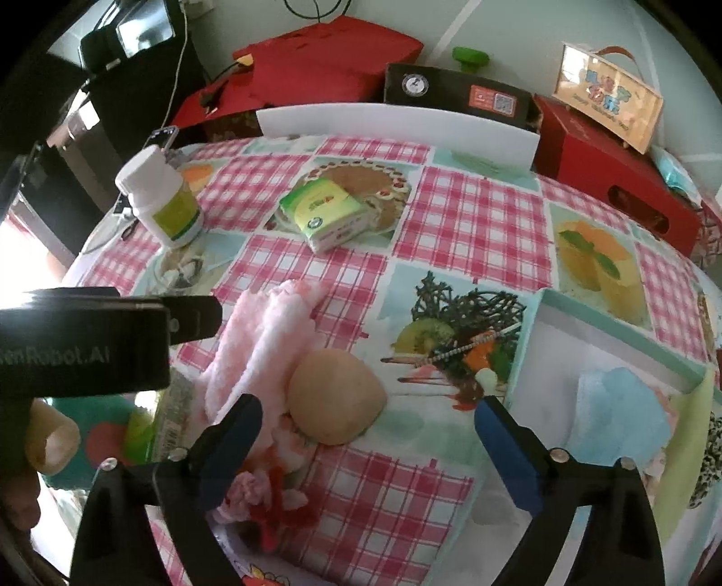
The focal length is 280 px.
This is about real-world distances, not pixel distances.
distance the spot at (207,411) and the spot at (431,90)
Tell me briefly. -> Just about 37.1 cm.
Compute the depth of the spot at (184,117) in camera coordinates. Tell me briefly. -> Around 37.2 cm.
How far does the camera sit from the spot at (197,126)? Tell me briefly. -> 46.2 cm.
Judging from the image, how far is the spot at (284,522) from the spot at (426,137)? Tell me briefly. -> Around 38.3 cm.
